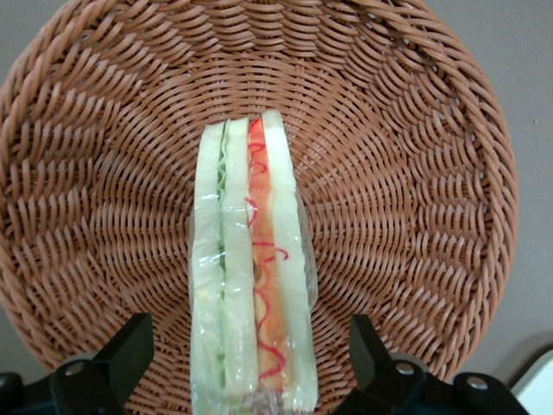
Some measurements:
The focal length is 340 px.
Q1. distance from the sandwich at (251, 269) to point (204, 354)?
A1. 1.4 in

Q2. Need to know if the sandwich at (251, 269) is further from the camera than point (39, 129).
A2. nope

Q3. Report the depth value at point (534, 33).
A3. 8.6 in

Q4. how far point (534, 33) from point (39, 129)
A4. 12.1 in

